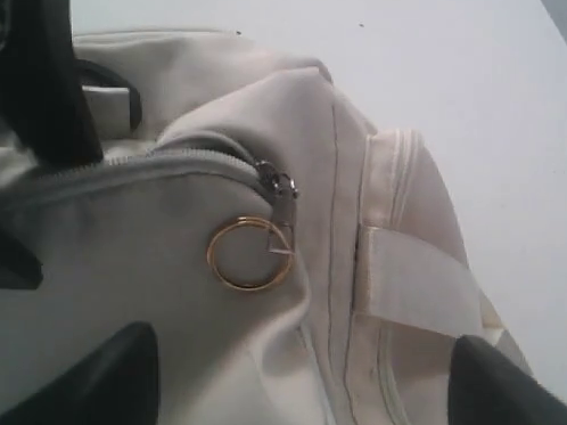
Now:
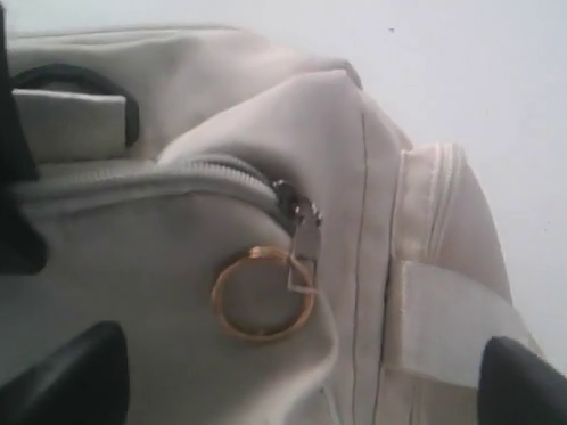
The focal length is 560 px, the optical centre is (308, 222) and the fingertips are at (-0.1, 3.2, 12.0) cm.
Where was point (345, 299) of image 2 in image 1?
[319, 258]
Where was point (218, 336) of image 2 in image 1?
[211, 289]
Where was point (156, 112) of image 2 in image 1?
[156, 100]
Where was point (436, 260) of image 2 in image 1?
[398, 227]
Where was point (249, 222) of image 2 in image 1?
[237, 196]
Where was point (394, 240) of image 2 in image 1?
[362, 210]
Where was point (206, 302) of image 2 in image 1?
[202, 262]
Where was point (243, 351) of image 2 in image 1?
[232, 300]
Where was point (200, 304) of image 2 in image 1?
[197, 264]
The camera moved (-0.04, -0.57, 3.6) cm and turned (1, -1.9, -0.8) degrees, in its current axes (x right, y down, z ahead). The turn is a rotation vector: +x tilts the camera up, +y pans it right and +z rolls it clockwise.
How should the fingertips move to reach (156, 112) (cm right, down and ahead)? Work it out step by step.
Match in image 1: (156, 100)
Lens distortion: small
Corrected for the turn = (156, 100) rotated by (-1, 1.9, 0.8) degrees = (178, 109)
Shift in x = 178 - 156 = 22 px
Pixels from centre = 178 - 308 = -130 px
Depth = (focal length · move right - pixels from centre · move ahead) / shift = (560 · (-0.04) - (-130) · 3.6) / 22 = (-22.4 - (-468)) / 22 = 445.6 / 22 = 20.3 cm
Right of the camera = (x - centre x) · depth / focal length = (156 - 308) · 20.3 / 560 = -5.5 cm
Down from the camera = (y - centre y) · depth / focal length = (112 - 222) · 20.3 / 560 = -4.0 cm
Offset = (right, down, depth) - fingertips = (-5.5, -4.0, 20.3) - (-0.1, 3.2, 12.0) = (-5.4, -7.2, 8.3) cm
Between the fingers? no
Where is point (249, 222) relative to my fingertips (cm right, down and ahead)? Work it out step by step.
Match in image 1: (237, 196)
Lens distortion: small
Corrected for the turn = (237, 196) rotated by (-1, 1.9, 0.8) degrees = (256, 205)
Shift in y = 205 - 222 = -17 px
Pixels from centre = 205 - 222 = -17 px
Depth = (focal length · move down - pixels from centre · move ahead) / shift = (560 · (-0.57) - (-17) · 3.6) / (-17) = (-319.2 - (-61.2)) / (-17) = -258 / (-17) = 15.2 cm
Right of the camera = (x - centre x) · depth / focal length = (249 - 308) · 15.2 / 560 = -1.6 cm
Down from the camera = (y - centre y) · depth / focal length = (222 - 222) · 15.2 / 560 = 0.0 cm
Offset = (right, down, depth) - fingertips = (-1.6, 0.0, 15.2) - (-0.1, 3.2, 12.0) = (-1.5, -3.2, 3.2) cm
Between the fingers? no
